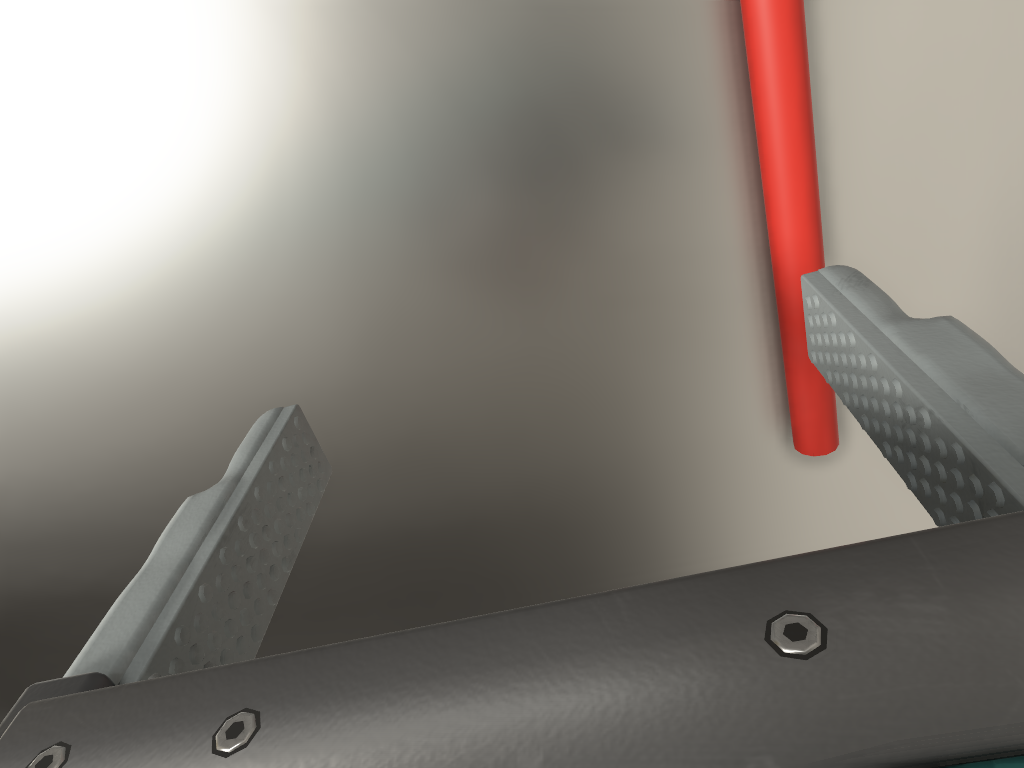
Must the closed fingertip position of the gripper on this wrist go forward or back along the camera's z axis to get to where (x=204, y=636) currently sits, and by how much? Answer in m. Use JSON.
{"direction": "back", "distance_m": 0.045}

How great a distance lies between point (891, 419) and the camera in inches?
4.28

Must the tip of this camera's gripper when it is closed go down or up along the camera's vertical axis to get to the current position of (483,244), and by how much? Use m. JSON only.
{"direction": "up", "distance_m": 0.047}

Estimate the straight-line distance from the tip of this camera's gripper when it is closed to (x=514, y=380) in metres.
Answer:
0.107

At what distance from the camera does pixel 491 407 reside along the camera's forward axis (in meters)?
0.265

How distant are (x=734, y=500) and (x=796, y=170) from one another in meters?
0.138

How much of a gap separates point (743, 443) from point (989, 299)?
0.317 feet

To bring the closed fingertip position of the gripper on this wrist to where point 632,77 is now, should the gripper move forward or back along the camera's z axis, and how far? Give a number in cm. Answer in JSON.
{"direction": "forward", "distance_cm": 5.4}

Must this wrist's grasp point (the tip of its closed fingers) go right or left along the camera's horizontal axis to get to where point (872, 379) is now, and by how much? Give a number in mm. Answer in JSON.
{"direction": "right", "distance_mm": 51}

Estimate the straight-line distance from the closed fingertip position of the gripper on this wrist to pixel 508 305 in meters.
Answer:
0.096

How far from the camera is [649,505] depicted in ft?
0.940

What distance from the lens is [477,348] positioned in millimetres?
253

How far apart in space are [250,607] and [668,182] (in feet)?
0.571

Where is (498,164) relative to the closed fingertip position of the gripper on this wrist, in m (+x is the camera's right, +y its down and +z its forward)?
(-0.012, -0.070, 0.068)

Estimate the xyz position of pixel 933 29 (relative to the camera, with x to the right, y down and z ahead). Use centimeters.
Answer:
(12.2, -10.2, 19.8)

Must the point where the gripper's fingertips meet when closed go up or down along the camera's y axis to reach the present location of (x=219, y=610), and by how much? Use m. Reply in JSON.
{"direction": "down", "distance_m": 0.037}

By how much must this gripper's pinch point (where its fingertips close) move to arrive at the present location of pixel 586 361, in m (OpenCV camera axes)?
(0.020, -0.008, 0.102)

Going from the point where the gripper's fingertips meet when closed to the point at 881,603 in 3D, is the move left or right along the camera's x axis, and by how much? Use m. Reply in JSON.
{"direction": "right", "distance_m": 0.022}

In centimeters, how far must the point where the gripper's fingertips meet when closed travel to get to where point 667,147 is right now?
10.6

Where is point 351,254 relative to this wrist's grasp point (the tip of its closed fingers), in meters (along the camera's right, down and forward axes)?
(-0.063, -0.044, 0.084)
